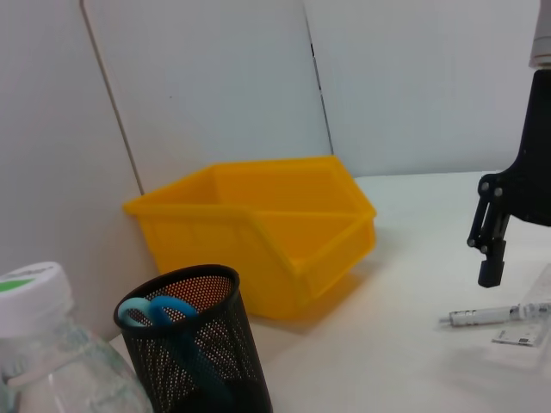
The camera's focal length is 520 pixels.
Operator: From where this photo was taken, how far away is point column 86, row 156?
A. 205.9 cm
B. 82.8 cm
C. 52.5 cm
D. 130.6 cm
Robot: C
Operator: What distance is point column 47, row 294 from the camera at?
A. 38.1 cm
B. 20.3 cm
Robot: B
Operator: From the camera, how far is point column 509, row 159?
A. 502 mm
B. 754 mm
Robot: B
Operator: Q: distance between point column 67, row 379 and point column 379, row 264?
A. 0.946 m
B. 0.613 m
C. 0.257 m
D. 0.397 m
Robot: D
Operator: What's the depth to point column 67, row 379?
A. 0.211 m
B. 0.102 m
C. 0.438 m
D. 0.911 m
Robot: A
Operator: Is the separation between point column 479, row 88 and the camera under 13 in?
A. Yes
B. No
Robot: B
